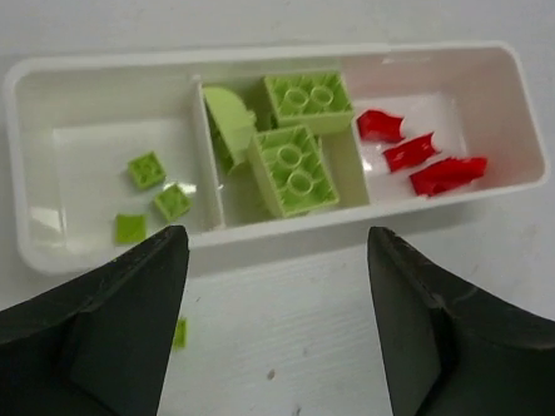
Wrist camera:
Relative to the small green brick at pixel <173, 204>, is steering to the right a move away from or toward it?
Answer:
away from
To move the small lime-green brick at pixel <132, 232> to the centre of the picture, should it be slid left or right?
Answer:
right
